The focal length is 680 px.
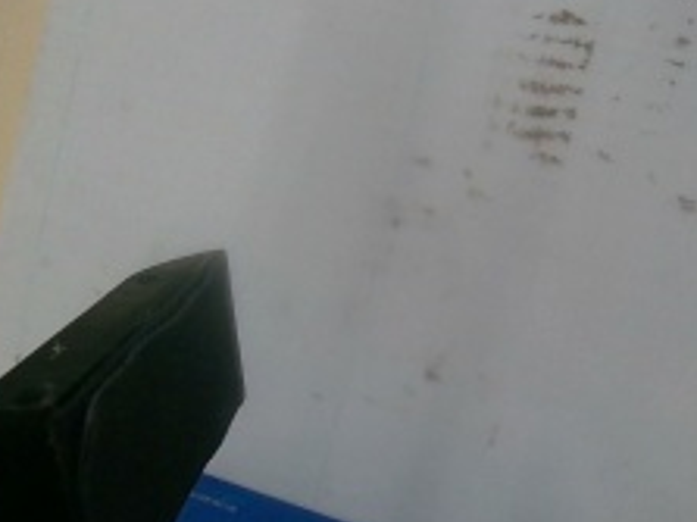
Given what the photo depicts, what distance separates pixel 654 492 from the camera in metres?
0.30

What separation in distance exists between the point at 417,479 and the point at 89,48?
27.7 centimetres

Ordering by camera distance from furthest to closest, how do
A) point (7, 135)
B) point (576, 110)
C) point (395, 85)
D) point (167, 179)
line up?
1. point (7, 135)
2. point (167, 179)
3. point (395, 85)
4. point (576, 110)

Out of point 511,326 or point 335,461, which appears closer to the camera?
point 511,326

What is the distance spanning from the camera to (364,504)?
1.107 ft

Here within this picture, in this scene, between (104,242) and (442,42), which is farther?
(104,242)

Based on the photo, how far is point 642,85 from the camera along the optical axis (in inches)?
11.62

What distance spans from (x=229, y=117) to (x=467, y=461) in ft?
0.68

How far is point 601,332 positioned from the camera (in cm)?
30.2

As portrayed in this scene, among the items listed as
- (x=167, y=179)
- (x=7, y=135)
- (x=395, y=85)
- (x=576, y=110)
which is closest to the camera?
(x=576, y=110)

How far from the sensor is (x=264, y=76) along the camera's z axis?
0.35 meters

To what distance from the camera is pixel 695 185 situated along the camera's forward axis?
0.29 m

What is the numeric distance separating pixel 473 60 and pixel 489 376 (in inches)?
5.95

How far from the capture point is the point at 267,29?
0.35m

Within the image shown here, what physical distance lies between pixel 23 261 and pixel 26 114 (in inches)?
3.05

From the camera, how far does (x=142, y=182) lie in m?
0.37

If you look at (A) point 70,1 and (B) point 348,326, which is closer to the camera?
(B) point 348,326

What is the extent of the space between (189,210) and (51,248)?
0.08 m

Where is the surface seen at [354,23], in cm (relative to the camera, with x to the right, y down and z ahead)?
(0.4, -11.6, 33.6)

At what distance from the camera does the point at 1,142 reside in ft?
1.35

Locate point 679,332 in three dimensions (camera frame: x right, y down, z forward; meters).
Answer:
(0.152, 0.033, 0.291)

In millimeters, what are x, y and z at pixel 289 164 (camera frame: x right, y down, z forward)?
(-28, -48, 347)

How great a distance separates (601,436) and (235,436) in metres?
0.18
